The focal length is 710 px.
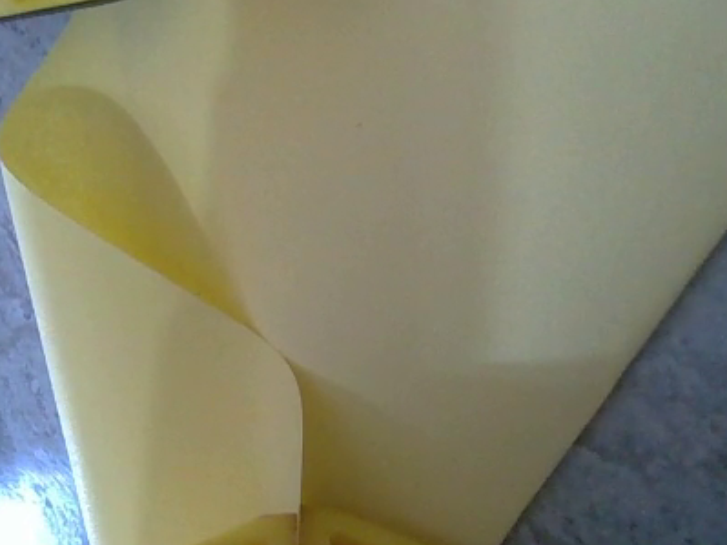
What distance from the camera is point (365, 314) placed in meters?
0.086

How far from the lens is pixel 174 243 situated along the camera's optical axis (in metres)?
0.103

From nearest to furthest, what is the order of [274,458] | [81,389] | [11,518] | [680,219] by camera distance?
1. [680,219]
2. [274,458]
3. [81,389]
4. [11,518]

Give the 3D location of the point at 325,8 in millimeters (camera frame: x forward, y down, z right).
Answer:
(85, -31, -5)

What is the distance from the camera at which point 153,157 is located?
104 millimetres

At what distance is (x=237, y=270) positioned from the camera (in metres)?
0.097

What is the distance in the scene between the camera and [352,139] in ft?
0.277

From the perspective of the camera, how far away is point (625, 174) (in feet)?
0.224

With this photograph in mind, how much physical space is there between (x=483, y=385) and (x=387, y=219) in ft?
0.070

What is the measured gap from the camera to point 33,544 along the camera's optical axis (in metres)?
0.141

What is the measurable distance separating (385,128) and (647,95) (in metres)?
0.028

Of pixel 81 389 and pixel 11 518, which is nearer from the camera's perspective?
pixel 81 389

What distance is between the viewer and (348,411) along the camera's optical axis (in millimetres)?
88

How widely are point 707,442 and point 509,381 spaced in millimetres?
19

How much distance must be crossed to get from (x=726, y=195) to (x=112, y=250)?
8.6 centimetres

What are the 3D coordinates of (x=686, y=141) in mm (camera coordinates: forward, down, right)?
(65, -11, 28)

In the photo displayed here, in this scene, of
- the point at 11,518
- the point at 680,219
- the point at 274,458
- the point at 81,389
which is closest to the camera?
the point at 680,219

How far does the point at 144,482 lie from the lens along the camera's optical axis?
0.367ft

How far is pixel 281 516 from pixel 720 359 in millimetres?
52

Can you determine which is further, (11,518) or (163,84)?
(11,518)

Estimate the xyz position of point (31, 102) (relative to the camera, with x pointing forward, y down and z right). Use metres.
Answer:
(0.121, -0.030, -0.059)

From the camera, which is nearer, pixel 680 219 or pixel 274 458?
pixel 680 219
